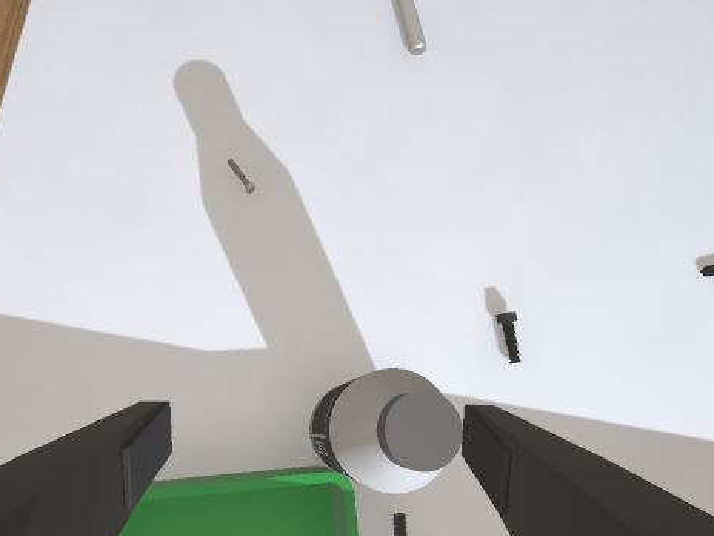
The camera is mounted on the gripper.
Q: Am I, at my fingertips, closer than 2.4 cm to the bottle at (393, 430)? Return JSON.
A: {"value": false}
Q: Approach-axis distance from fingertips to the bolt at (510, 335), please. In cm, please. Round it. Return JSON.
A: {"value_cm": 18}
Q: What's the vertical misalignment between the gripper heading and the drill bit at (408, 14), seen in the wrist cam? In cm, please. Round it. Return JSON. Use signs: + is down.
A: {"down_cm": -20}
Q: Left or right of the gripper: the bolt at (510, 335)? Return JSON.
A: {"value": "right"}
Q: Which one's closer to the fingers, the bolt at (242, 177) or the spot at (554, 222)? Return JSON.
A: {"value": "bolt at (242, 177)"}
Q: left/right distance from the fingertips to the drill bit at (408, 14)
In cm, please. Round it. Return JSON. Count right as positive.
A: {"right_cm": 6}
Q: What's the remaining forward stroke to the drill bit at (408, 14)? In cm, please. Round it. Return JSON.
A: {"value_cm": 25}
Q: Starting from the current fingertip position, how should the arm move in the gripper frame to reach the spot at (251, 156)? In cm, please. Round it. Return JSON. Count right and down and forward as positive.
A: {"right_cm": -4, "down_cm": -11, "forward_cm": 21}
